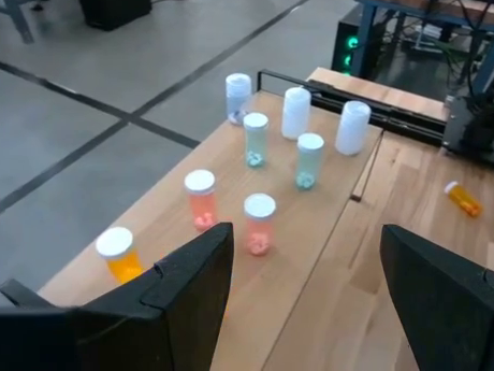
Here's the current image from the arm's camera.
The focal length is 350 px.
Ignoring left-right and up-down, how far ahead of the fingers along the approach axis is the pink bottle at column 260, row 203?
approximately 17.6 centimeters
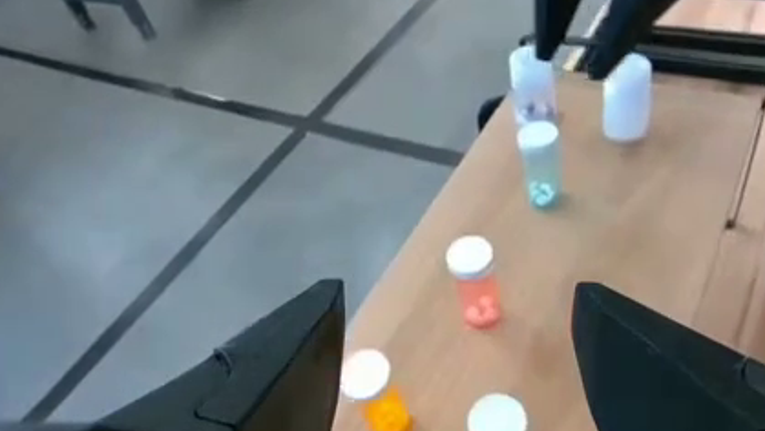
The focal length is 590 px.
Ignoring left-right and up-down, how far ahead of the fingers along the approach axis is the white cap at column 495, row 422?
approximately 11.9 centimeters
